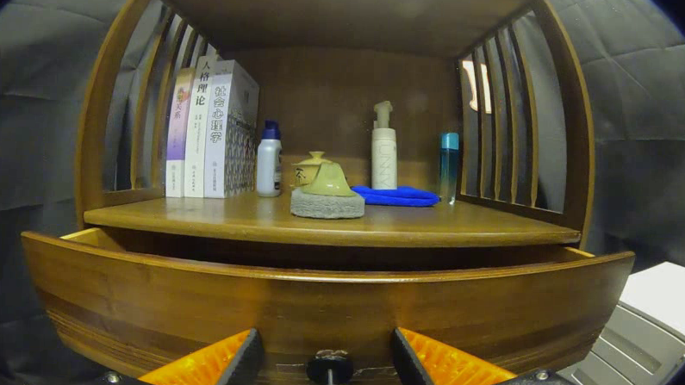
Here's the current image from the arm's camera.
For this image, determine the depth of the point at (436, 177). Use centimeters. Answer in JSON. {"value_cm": 57.8}
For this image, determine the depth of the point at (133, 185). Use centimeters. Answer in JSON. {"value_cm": 30.9}
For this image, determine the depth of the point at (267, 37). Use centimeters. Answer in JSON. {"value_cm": 48.2}
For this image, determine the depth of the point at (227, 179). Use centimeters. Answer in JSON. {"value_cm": 40.7}
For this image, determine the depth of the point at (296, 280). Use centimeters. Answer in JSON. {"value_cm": 13.5}
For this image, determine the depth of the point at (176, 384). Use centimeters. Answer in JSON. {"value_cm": 7.0}
